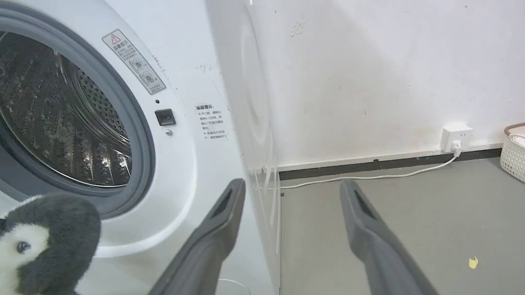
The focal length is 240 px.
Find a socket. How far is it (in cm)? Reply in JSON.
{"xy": [456, 132], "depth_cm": 85.3}
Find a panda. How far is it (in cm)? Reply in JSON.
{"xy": [36, 250], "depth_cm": 23.9}
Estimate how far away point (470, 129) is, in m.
0.851
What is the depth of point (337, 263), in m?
0.646
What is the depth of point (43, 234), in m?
0.245
